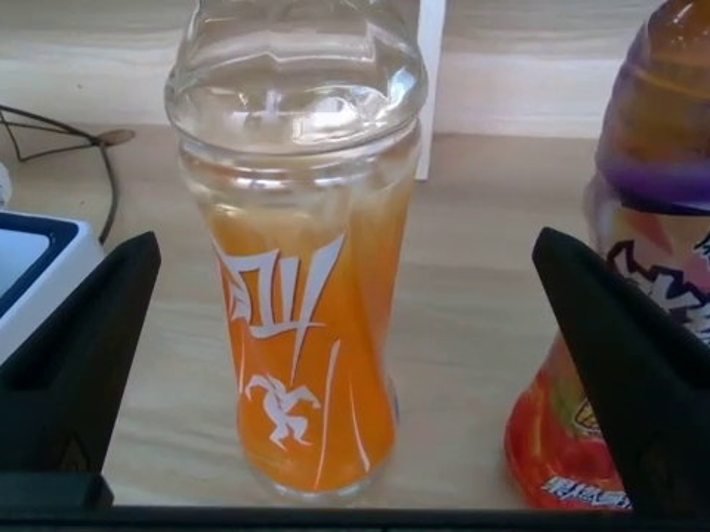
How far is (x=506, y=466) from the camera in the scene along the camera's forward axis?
0.227 meters

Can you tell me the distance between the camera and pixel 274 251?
0.401 feet

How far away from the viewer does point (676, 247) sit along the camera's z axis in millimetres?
116

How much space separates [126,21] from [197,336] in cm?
39.1

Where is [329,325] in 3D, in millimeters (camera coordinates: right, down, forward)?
(-8, 18, 143)

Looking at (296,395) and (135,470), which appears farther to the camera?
(135,470)

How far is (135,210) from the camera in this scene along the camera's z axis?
412 mm

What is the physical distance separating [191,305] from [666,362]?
0.275m

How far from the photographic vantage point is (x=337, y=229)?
121 mm

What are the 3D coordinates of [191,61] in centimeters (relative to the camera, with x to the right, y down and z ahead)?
(-3.8, -4.7, 10.9)

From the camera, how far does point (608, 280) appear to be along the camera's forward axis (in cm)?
10.3

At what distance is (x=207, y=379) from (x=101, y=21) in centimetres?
44.0

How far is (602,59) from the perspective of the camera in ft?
1.437

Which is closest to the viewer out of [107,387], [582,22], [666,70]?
[107,387]

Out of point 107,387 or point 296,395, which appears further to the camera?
point 296,395

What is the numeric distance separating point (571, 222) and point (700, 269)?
28.0 cm

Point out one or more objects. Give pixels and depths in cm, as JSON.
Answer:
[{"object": "orange drink bottle", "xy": [305, 281], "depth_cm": 12.9}, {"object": "purple cap", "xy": [687, 253], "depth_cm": 11.5}]

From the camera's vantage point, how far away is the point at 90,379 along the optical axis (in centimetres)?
8.1
